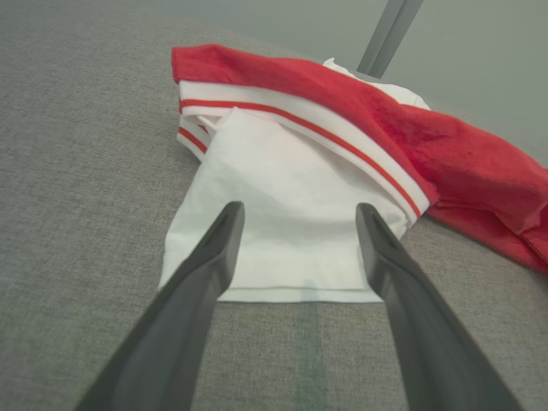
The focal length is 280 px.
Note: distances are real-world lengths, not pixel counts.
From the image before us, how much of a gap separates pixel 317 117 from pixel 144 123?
11.2 cm

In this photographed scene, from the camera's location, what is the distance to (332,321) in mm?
134

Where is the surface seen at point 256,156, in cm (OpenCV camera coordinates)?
(-0.8, -2.4, 13.7)

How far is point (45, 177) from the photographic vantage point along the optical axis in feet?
0.471

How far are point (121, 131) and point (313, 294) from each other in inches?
5.80

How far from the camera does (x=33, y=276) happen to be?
118mm

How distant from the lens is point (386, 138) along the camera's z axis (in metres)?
0.149

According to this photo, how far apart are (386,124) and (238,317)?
124mm

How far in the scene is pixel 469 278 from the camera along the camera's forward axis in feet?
0.547

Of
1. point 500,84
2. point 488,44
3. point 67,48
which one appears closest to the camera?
point 67,48

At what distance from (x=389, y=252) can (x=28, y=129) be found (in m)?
0.198

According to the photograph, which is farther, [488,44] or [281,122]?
[488,44]

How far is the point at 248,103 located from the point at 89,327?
0.403 ft

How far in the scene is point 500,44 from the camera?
22.66 inches

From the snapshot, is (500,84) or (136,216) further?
(500,84)

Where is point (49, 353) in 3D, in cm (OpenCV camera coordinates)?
(-8.4, 5.5, 10.6)

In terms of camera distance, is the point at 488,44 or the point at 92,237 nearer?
the point at 92,237

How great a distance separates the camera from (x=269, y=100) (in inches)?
5.77

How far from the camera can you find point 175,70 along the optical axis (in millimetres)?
132

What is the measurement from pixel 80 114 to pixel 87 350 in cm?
13.8

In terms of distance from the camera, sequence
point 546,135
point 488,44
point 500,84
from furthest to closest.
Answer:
point 546,135, point 500,84, point 488,44

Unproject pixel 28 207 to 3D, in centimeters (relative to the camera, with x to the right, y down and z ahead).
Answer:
(-11.5, 0.1, 13.3)

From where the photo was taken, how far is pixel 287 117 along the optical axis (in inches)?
5.82
